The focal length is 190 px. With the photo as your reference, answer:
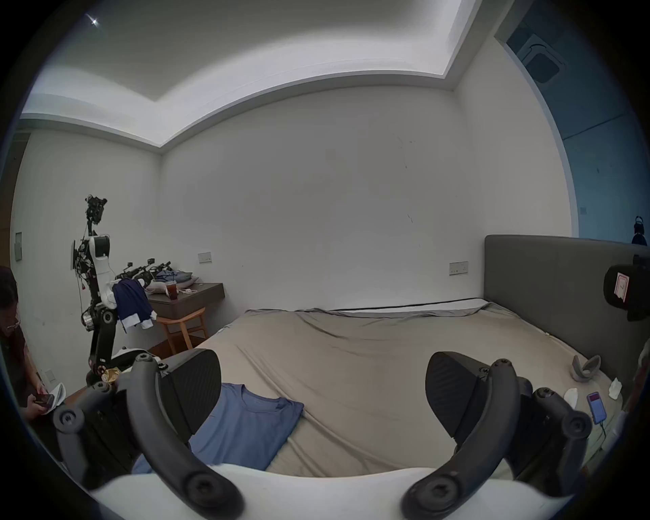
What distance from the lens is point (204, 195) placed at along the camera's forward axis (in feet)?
5.126

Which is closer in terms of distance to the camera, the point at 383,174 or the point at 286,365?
the point at 286,365

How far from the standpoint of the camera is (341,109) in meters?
1.264

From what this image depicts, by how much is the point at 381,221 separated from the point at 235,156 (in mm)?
1396

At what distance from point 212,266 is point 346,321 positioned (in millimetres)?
1323

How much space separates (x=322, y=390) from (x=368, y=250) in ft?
3.286

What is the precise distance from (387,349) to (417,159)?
131.5cm

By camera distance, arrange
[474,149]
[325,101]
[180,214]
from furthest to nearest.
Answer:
1. [180,214]
2. [325,101]
3. [474,149]

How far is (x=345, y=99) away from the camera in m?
1.242

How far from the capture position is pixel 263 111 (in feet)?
4.519

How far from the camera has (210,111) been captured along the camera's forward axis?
133.3 centimetres

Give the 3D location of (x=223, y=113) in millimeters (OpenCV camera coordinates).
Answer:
(-996, -1446, 1344)

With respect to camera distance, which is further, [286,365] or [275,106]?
[275,106]

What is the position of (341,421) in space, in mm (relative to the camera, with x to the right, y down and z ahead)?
(51, 497, 456)

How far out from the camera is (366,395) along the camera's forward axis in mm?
566

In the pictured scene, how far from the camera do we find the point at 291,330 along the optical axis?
1152 millimetres

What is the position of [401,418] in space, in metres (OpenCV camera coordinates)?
(0.234, 0.486, 0.429)

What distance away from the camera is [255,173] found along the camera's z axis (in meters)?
1.455

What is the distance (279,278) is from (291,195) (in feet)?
2.197

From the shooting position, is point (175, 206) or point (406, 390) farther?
point (175, 206)

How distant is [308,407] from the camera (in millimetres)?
528

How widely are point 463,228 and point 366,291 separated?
91.2cm

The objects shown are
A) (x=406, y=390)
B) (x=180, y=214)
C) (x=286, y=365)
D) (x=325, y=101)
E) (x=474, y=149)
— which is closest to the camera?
(x=406, y=390)
